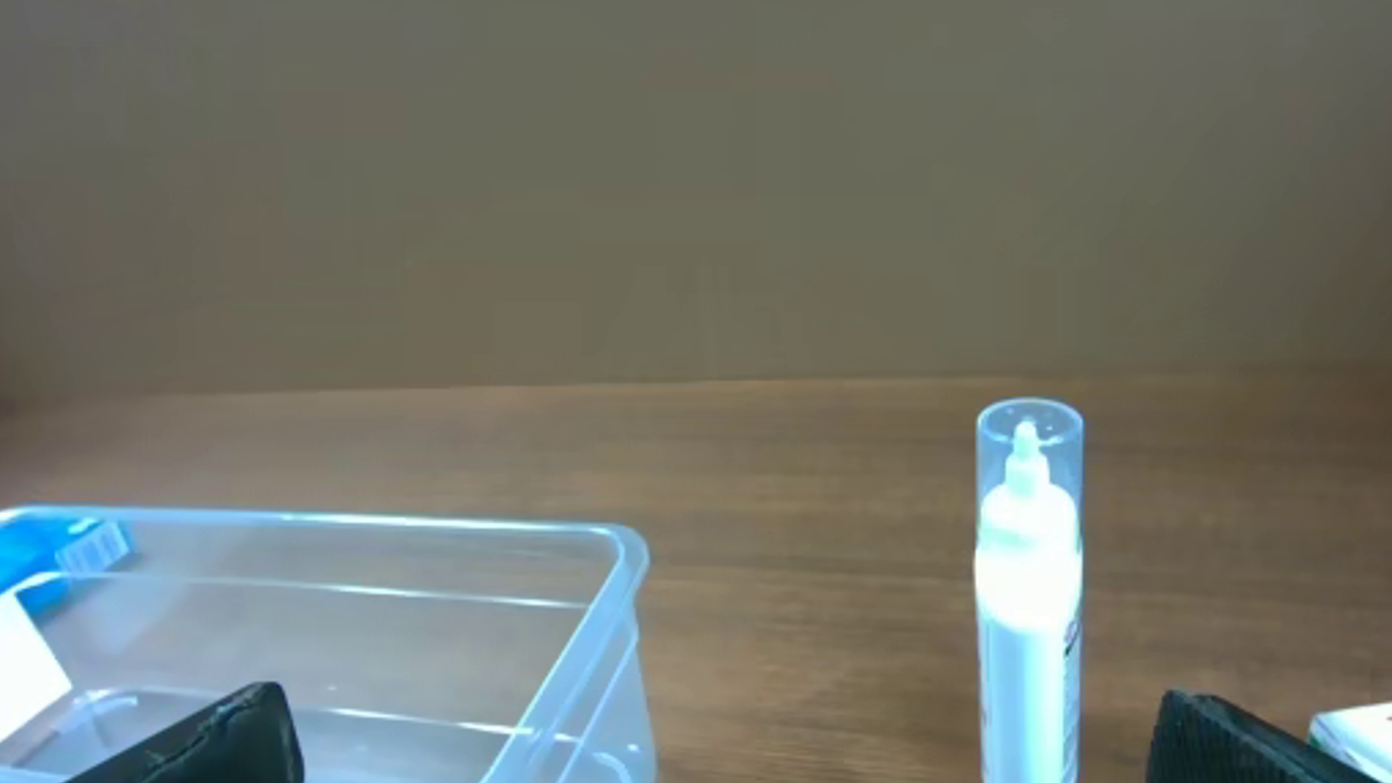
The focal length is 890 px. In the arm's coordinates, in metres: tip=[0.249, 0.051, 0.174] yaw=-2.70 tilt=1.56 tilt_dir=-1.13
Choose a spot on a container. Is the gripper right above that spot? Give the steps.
Container: at (442, 631)
Going straight down, the gripper lands: below the picture
Offset right in the picture ≈ -0.137 m
Offset up in the picture ≈ 0.203 m
Picture right, in the arm's axes = (cos(yaw), sin(yaw)) = (cos(-2.70), sin(-2.70)) = (-0.904, -0.427)
Picture up, in the arm's axes = (-sin(yaw), cos(yaw)) = (0.427, -0.904)
Move = offset right × picture right + offset up × picture up = -0.137 × (-0.904, -0.427) + 0.203 × (0.427, -0.904) = (0.211, -0.125) m
New position = tip + move = (0.249, 0.051) + (0.211, -0.125) = (0.460, -0.074) m
Distance to move = √(0.211² + (-0.125)²) = 0.245 m
Lined up (within 0.02 m)? 0.245 ≥ 0.02, so no
